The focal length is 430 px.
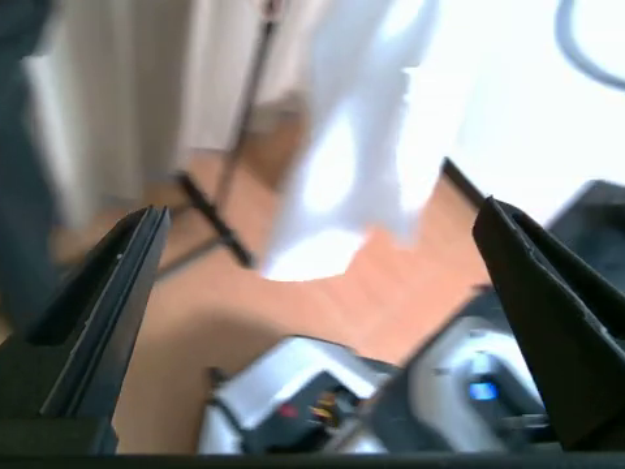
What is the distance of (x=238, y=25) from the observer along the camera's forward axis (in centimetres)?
107.4

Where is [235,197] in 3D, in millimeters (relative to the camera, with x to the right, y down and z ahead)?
(-270, -129, 1461)

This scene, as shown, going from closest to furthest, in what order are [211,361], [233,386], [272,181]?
[233,386], [211,361], [272,181]

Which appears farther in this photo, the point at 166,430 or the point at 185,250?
the point at 185,250

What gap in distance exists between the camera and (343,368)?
1.058 metres

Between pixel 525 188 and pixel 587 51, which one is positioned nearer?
pixel 587 51

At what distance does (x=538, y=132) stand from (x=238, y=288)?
1.150 meters

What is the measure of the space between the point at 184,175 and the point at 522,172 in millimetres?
1223

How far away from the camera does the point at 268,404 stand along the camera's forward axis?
976 millimetres

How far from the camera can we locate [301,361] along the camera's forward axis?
1046 mm

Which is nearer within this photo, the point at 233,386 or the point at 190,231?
the point at 233,386

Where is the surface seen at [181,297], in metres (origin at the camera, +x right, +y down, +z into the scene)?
(-0.391, 0.187, 1.249)

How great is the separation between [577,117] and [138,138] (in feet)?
4.511

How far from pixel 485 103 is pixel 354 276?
79.6cm

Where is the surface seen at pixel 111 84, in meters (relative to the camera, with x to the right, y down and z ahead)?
(-0.433, -0.323, 0.888)

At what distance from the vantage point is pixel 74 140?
1.011 metres

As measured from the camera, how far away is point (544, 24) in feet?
4.393

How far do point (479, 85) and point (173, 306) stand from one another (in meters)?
1.308

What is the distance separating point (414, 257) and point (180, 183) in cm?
88.7

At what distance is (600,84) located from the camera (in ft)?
4.310

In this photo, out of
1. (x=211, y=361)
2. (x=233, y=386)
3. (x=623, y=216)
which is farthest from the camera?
(x=211, y=361)

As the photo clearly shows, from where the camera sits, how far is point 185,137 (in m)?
1.445

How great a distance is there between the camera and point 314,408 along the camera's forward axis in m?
1.019
